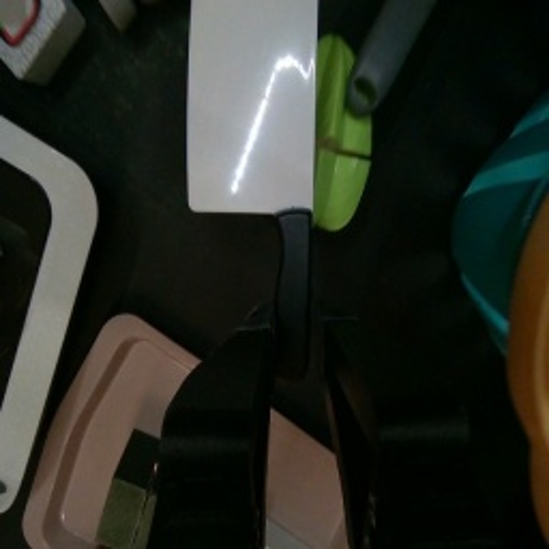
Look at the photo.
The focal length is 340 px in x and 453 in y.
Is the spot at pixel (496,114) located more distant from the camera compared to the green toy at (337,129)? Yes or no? yes
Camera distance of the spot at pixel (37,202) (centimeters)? That's 16.6cm.
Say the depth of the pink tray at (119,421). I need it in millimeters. Around 223mm.
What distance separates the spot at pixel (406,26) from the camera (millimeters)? Its depth is about 161mm.
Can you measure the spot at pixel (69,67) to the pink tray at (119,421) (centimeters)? approx 16.5cm
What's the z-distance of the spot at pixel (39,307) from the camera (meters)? Around 0.173m.
